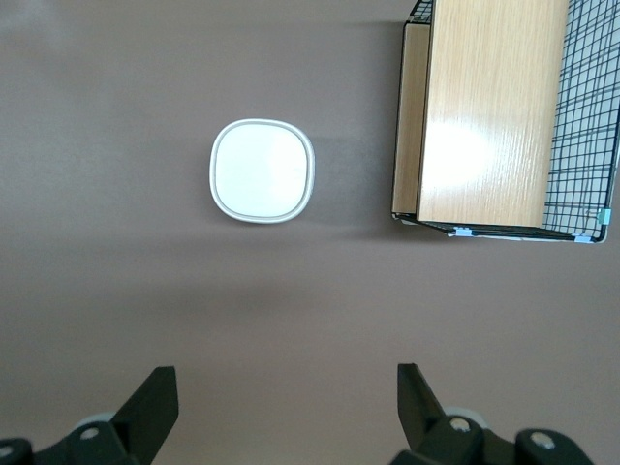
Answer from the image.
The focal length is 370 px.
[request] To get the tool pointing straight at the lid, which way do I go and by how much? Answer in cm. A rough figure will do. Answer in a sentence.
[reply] That's 6cm left and 9cm up.
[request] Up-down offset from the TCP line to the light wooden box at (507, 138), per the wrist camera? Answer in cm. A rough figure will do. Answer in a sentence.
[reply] That's 13cm up, gripper frame.
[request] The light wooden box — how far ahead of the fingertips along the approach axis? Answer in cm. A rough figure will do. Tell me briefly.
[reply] Estimated 31cm.
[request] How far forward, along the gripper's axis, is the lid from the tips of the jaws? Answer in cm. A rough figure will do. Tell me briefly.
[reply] 33cm from the fingertips.
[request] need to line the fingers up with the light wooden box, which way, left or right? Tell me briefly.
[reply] Hmm, right.
